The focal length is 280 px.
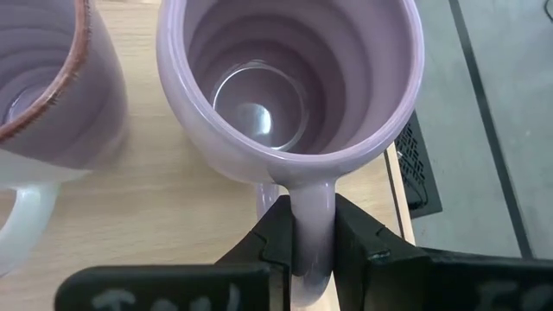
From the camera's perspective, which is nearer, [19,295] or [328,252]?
[328,252]

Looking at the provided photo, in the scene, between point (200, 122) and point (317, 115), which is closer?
point (200, 122)

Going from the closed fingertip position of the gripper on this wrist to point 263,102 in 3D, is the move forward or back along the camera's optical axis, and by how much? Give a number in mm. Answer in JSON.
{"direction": "forward", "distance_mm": 39}

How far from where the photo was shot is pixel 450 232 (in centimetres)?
130.9

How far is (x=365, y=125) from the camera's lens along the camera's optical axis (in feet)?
0.351

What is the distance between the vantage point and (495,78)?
63.40 inches

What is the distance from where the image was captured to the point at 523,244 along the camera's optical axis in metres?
1.406

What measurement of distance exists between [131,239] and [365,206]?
161mm

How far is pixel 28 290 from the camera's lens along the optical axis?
14.8 cm

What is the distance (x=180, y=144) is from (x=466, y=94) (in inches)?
69.36

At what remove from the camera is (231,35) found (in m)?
0.128

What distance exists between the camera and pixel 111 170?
0.170m

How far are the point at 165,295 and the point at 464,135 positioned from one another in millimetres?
1739

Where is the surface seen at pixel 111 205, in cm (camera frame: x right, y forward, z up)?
(-10.0, 16.7, -2.9)

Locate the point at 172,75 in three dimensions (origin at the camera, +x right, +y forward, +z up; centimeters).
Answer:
(-2.8, 7.5, 2.2)

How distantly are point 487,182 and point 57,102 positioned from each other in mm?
1780

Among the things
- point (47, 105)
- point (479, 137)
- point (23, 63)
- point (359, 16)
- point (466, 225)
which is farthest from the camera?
point (479, 137)

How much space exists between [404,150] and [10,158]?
0.637 metres

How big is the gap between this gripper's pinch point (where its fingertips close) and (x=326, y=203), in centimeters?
2.5

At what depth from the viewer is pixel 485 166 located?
144.9cm

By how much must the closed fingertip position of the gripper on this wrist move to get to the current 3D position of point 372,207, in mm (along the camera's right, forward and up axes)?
(62, 104, -20)

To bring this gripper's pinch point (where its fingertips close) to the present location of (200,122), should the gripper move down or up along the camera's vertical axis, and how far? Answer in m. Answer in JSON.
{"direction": "up", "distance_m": 0.028}

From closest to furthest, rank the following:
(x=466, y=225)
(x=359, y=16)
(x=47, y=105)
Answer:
(x=47, y=105)
(x=359, y=16)
(x=466, y=225)

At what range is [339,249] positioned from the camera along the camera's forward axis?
0.261 feet

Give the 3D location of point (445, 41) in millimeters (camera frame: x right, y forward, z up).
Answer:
(949, 1567, 648)

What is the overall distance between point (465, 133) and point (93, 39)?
1730 millimetres

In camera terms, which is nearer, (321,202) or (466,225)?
(321,202)
